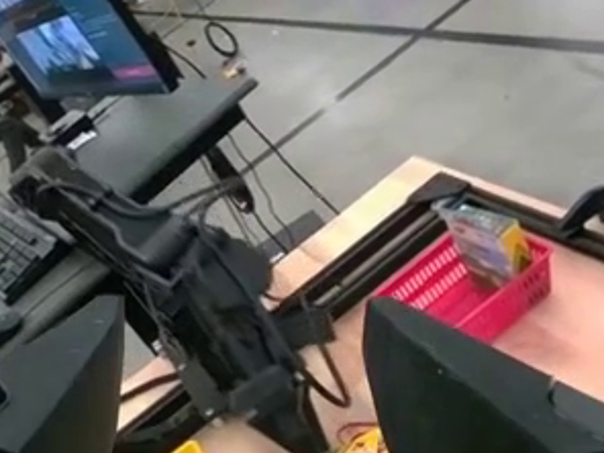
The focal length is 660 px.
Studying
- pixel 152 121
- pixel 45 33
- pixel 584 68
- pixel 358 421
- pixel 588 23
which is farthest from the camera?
pixel 588 23

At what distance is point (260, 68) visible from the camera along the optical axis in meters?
4.348

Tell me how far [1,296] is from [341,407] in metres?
0.725

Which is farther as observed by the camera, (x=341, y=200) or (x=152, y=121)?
(x=341, y=200)

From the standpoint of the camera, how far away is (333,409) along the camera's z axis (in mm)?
732

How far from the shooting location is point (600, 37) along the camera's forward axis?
9.183ft

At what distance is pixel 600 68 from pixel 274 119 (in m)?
1.574

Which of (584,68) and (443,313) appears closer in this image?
(443,313)

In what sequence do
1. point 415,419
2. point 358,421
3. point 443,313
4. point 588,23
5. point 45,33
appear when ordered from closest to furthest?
point 415,419 < point 358,421 < point 443,313 < point 45,33 < point 588,23

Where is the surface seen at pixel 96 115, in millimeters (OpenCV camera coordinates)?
(-481, -262, 1498)

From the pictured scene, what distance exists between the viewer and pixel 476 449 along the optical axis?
7.8 centimetres

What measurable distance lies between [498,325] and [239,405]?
28.4 centimetres

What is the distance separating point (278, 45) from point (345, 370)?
3999 millimetres

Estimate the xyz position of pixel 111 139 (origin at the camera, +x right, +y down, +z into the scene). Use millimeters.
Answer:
(-397, -181, 1334)

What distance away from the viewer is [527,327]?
711mm

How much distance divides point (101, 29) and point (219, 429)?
624mm

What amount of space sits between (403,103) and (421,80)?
0.175m

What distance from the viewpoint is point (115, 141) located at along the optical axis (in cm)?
131.5

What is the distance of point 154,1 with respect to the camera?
560.1 centimetres

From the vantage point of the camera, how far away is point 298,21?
15.502 ft

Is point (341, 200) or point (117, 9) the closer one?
point (117, 9)

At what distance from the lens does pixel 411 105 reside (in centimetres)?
308.1

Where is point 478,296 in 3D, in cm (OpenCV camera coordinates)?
(18.7, 7.6, 77.2)
